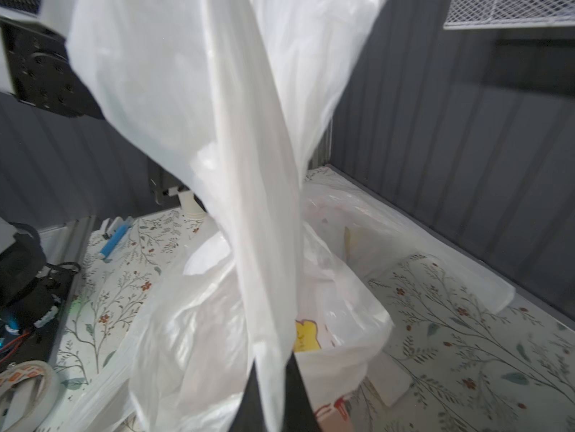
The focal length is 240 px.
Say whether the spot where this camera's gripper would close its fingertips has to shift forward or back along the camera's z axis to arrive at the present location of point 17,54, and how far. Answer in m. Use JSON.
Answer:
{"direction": "forward", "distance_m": 0.073}

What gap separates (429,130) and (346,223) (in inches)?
10.06

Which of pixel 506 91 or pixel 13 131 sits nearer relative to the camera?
pixel 506 91

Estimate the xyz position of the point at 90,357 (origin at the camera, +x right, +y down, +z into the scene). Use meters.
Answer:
(-0.295, 0.197, 0.353)

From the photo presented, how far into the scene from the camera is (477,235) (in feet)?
1.625

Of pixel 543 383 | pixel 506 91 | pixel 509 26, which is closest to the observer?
pixel 509 26

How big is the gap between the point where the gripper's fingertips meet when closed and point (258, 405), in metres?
0.034

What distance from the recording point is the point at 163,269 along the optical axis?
0.482 metres

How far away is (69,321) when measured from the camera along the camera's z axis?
0.399m

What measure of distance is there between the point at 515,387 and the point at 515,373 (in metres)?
0.019

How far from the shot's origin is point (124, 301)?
0.427 m

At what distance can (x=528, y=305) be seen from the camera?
40.1 centimetres

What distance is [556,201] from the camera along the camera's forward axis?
0.380m

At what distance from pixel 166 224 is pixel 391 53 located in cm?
65.8

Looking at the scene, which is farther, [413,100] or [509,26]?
[413,100]

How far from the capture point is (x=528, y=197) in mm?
407

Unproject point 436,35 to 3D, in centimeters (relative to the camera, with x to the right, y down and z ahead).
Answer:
(28.3, -32.0, 46.6)

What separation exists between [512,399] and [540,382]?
50 millimetres

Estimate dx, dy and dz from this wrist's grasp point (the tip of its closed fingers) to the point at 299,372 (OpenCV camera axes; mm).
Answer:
(7, -5, -22)

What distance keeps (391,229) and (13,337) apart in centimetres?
68.6

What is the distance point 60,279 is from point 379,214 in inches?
26.50

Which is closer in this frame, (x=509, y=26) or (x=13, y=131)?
(x=509, y=26)

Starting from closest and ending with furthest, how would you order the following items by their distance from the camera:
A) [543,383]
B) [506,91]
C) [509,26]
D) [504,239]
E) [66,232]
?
[509,26] → [543,383] → [506,91] → [504,239] → [66,232]

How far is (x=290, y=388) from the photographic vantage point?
67 millimetres

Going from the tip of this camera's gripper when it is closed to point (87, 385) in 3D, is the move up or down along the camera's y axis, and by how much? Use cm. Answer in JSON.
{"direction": "down", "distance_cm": 16.8}

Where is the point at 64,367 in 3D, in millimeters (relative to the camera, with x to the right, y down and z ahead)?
(-325, 206, 341)

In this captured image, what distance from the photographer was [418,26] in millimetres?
489
